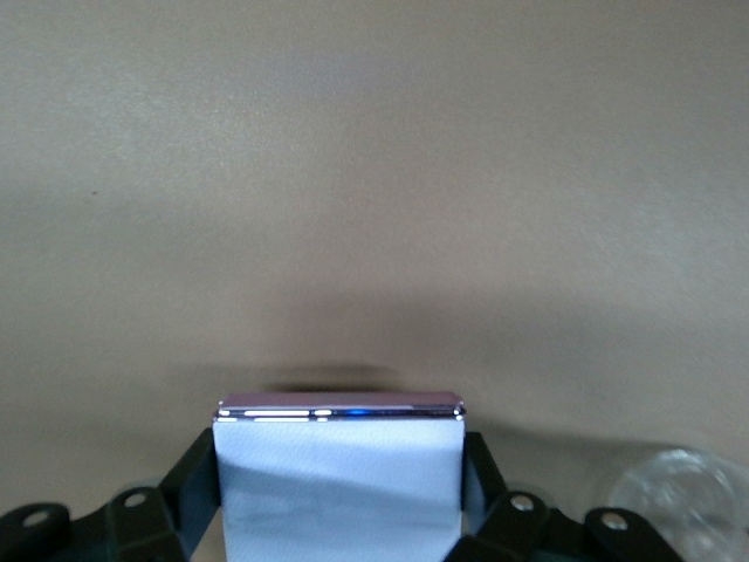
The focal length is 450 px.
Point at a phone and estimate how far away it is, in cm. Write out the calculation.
Pixel: (334, 477)
Edges: (219, 477), (460, 477)
Span in pixels = 460 - 219 = 241 px
Real span: about 7.4 cm
Depth = focal length * real span / span in pixels = 450 * 7.4 / 241 = 13.8 cm
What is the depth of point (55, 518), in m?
0.102
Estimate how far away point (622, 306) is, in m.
0.173
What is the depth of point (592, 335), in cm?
17.4
